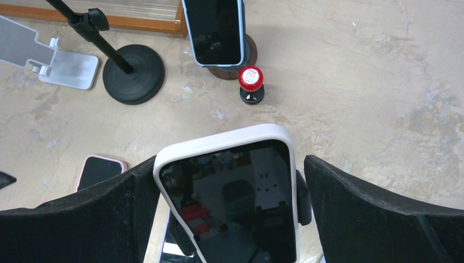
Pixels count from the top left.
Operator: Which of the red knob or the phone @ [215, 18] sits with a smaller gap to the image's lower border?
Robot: the red knob
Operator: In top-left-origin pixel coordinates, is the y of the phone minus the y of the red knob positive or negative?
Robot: negative
